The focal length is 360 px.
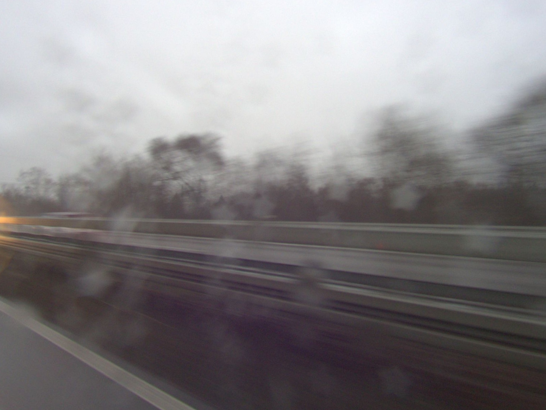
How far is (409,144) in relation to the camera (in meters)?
22.7

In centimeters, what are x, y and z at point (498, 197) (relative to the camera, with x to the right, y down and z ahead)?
(1022, -31, 1706)

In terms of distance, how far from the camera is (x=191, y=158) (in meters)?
35.2

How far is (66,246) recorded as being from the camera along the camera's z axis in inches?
295

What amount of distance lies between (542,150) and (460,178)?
3.45m

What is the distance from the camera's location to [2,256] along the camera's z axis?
10.8 m

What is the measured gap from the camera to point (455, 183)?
18.3 meters

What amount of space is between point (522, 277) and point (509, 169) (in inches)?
676

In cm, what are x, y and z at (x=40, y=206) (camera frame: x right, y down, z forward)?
(-3434, 22, 5050)

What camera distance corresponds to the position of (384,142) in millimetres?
21394

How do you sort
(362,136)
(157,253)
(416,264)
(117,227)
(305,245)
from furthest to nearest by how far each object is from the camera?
1. (362,136)
2. (117,227)
3. (157,253)
4. (305,245)
5. (416,264)

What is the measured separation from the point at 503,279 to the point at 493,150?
1858cm

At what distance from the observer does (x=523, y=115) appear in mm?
16034

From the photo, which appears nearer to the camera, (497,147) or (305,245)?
(305,245)

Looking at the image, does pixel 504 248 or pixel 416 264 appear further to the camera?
pixel 416 264

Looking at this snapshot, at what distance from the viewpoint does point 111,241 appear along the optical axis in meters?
14.5

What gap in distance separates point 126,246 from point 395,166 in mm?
17176

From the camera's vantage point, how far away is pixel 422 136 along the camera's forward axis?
2138 centimetres

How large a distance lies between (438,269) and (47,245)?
848 centimetres

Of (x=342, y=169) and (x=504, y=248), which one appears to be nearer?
(x=504, y=248)

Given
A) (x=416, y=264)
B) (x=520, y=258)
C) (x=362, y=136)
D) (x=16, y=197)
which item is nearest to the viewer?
(x=520, y=258)

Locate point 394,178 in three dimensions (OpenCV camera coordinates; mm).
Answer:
(6964, -1506, 21214)

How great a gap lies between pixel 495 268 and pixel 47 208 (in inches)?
2244
